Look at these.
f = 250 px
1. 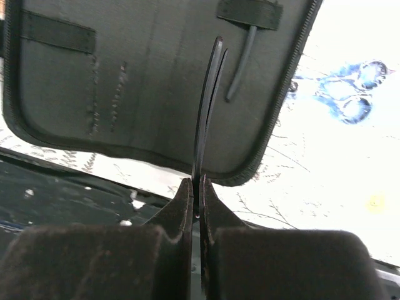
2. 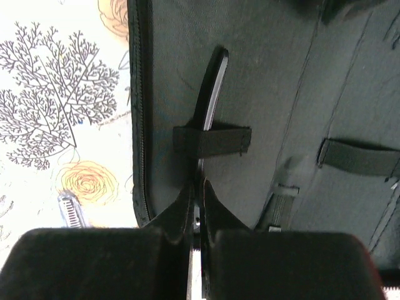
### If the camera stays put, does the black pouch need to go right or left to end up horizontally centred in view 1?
right

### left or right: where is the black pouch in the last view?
right

